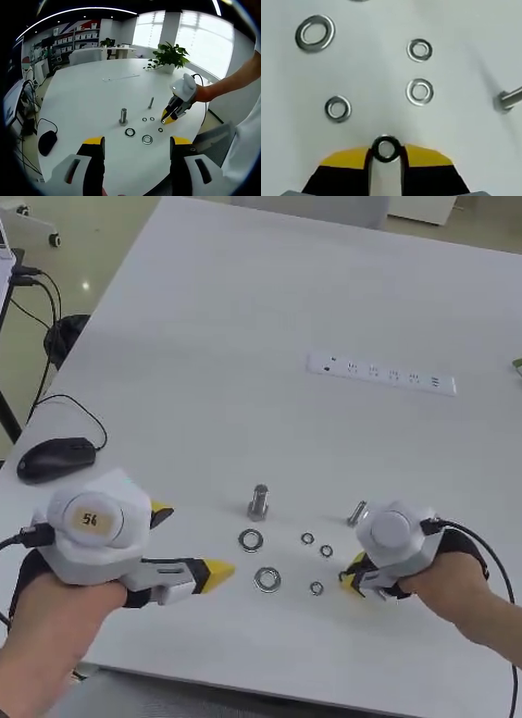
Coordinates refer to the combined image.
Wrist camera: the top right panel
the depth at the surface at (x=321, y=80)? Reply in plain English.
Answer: That's 145 mm.
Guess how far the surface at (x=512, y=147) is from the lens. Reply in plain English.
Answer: Close to 131 mm.
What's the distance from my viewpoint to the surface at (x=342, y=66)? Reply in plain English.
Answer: It's roughly 147 mm from the lens.
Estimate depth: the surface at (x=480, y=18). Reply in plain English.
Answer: I'd estimate 156 mm.
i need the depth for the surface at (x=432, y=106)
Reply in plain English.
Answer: It's roughly 140 mm from the lens.
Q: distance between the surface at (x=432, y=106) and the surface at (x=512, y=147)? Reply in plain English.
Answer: Straight line: 73 mm.
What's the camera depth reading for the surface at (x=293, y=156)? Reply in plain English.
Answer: Roughly 131 mm.
